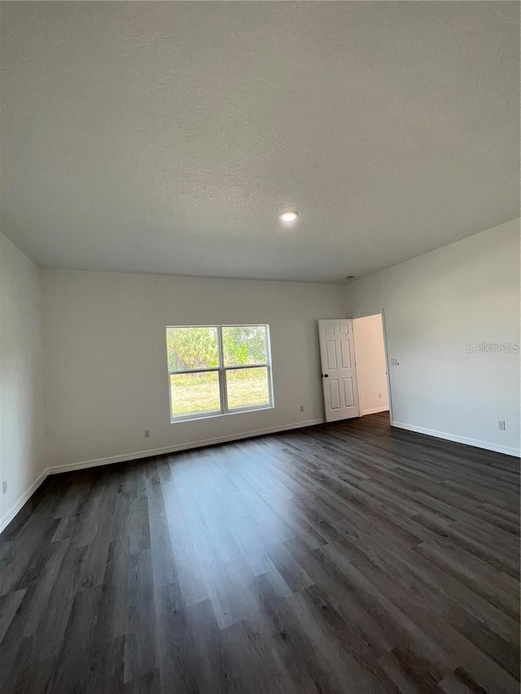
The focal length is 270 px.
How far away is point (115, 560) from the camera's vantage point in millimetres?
1938

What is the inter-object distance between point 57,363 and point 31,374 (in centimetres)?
50

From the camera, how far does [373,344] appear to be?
6.24 metres

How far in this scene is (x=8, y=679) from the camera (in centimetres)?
121

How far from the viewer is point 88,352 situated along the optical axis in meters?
3.90

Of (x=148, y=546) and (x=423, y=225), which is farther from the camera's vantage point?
(x=423, y=225)

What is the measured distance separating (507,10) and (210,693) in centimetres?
305

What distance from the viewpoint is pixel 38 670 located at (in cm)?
124

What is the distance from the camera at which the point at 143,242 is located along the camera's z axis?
3.09m

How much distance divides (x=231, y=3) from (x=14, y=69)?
1.00 m

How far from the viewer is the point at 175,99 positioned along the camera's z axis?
1397 mm

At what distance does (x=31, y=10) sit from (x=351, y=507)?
11.3 feet

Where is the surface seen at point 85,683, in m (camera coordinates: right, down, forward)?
(-0.76, 1.45, 1.18)

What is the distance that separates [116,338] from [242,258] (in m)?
2.22

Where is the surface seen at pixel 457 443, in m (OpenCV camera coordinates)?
(2.75, 1.34, 3.81)

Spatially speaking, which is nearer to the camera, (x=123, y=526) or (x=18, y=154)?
(x=18, y=154)

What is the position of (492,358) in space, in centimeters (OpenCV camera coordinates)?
(289, 14, 340)

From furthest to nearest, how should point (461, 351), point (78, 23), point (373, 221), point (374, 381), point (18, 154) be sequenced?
point (374, 381)
point (461, 351)
point (373, 221)
point (18, 154)
point (78, 23)

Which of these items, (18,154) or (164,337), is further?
(164,337)

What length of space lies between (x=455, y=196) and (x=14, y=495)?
5.08m

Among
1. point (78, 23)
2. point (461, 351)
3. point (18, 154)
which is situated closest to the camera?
point (78, 23)

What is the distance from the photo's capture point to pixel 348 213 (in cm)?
268

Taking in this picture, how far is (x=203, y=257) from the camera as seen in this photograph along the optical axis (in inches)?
145
